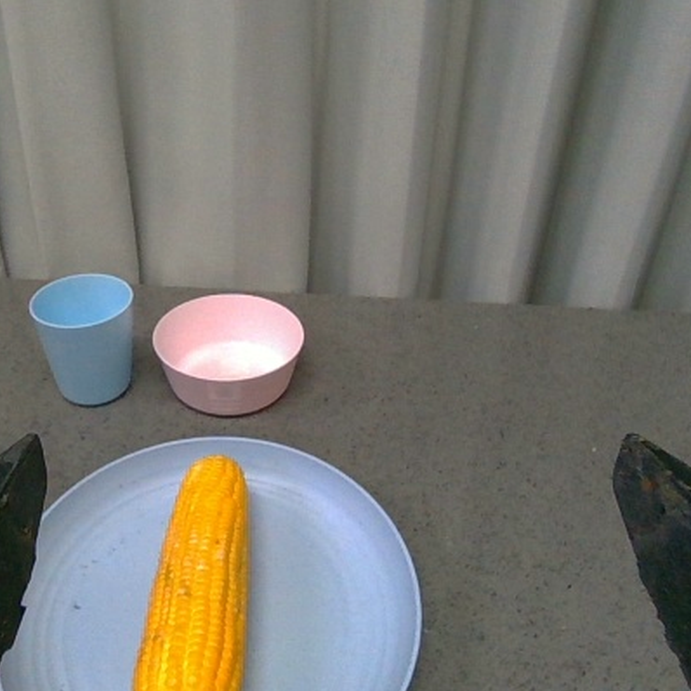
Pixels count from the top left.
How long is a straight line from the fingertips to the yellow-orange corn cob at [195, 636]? 26.4 centimetres
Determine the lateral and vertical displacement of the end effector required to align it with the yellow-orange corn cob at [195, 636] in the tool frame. left by 3.8 centimetres, down by 23.0 centimetres
